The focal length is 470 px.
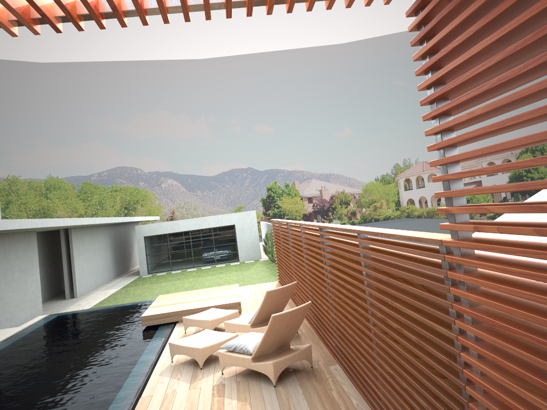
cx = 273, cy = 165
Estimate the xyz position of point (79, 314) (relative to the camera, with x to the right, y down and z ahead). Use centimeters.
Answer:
(-496, 381, 1205)

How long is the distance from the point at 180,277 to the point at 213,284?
15.7ft

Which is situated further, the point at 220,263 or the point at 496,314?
the point at 220,263

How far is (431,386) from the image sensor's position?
2.96 metres

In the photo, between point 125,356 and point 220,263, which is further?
point 220,263

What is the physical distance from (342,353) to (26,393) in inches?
169

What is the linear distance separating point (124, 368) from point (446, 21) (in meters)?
6.65

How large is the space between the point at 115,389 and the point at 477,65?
5887mm

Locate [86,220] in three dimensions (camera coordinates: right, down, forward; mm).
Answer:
(-6993, 2054, 17682)

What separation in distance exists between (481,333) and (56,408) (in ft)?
17.7

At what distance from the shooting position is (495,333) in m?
2.21

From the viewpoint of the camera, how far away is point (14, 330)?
36.0ft

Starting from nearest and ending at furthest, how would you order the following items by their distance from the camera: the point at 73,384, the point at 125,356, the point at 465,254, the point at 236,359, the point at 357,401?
the point at 465,254 → the point at 357,401 → the point at 236,359 → the point at 73,384 → the point at 125,356

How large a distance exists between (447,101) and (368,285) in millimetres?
2273

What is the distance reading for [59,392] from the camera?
6213 mm

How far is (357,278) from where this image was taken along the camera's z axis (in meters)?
4.73

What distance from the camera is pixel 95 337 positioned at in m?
9.23

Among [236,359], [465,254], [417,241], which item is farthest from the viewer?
[236,359]

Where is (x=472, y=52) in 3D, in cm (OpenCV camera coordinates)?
(86, -49, 204)

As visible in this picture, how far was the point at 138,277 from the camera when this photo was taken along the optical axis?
83.3ft

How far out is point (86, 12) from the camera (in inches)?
94.2

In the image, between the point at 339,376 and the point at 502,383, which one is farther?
the point at 339,376

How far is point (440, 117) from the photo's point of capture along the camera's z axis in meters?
2.51
